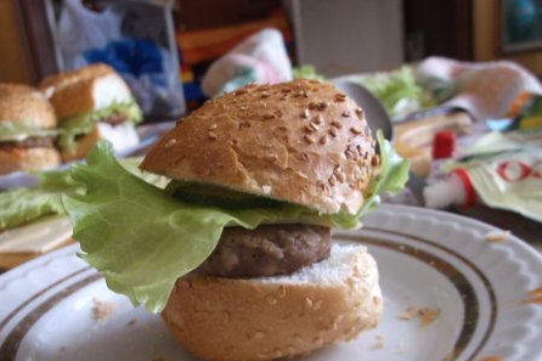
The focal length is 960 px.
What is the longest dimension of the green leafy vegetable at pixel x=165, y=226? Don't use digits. twelve centimetres
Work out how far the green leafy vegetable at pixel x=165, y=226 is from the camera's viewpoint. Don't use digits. thirty-five centimetres
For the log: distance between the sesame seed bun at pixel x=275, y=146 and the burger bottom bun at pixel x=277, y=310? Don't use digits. six centimetres
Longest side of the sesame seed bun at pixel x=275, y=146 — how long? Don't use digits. eight centimetres
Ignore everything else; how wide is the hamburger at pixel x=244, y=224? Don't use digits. ten centimetres
